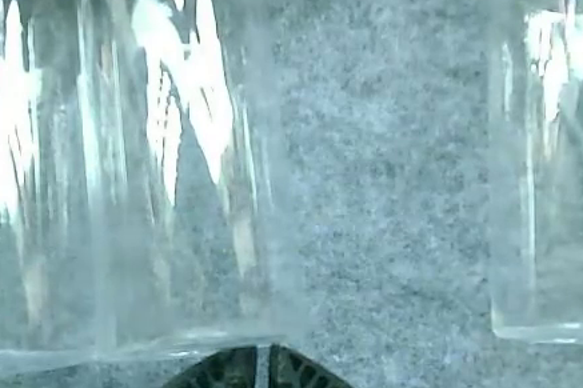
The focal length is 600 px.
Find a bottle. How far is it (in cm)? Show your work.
Pixel: (198, 270)
Edges: (87, 145), (277, 127)
Span in pixels = sqrt((277 - 87)**2 + (145 - 127)**2) = 191 px
Real span ~ 4.6 cm
Distance = focal length * real span / span in pixels = 600 * 4.6 / 191 = 14.5 cm
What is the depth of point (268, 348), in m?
0.14
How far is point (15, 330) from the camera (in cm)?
14.3
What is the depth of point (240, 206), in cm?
14.4
